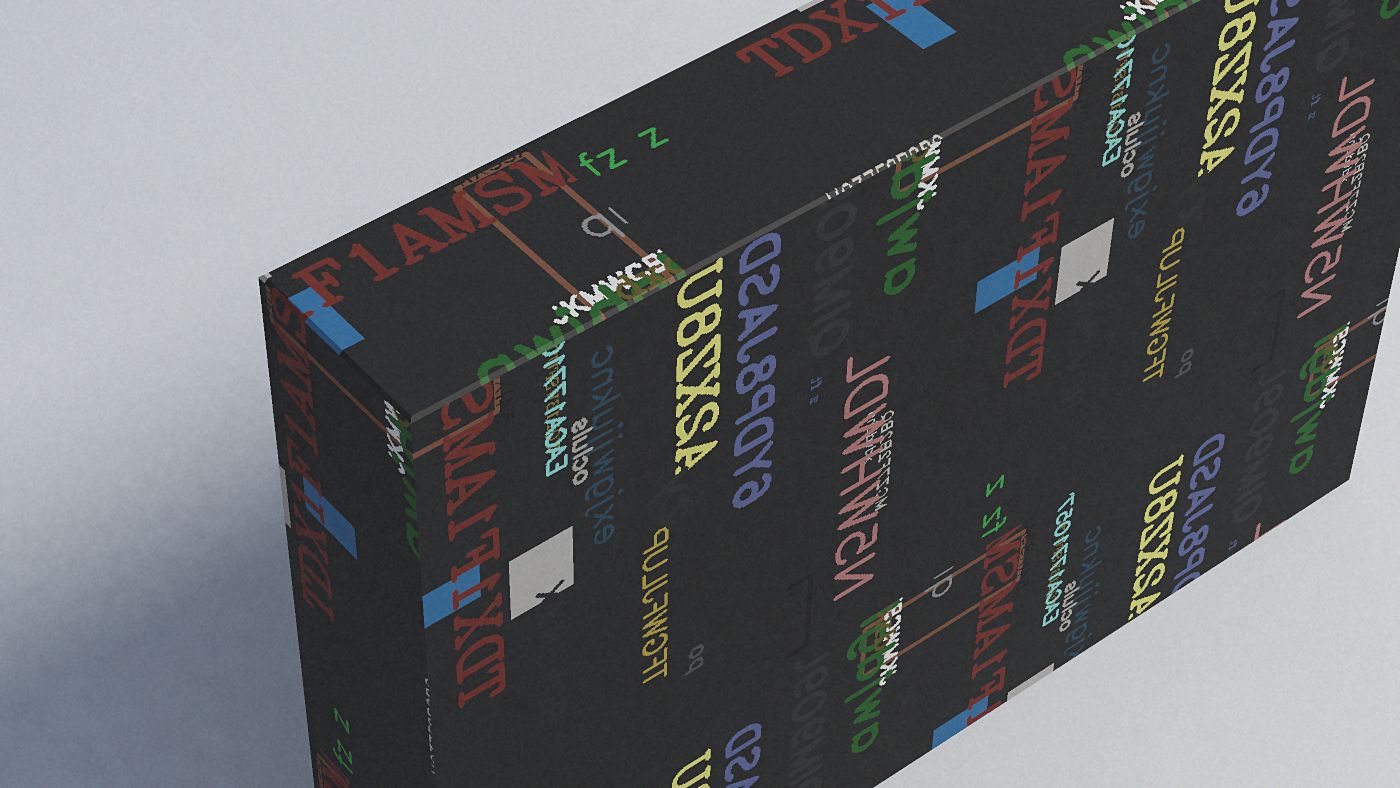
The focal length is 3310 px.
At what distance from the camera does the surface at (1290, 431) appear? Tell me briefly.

I'd estimate 81.3 cm.

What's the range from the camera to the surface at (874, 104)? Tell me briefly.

Roughly 64.8 cm.

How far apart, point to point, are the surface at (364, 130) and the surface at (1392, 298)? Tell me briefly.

That's roughly 29.2 cm.

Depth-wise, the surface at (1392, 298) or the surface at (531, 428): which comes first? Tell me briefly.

The nearer one is the surface at (531, 428).

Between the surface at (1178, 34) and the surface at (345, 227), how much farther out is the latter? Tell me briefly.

I'd say 24.1 cm.

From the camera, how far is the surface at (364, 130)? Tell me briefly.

Close to 94.6 cm.

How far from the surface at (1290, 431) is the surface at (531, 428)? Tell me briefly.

Estimated: 27.0 cm.

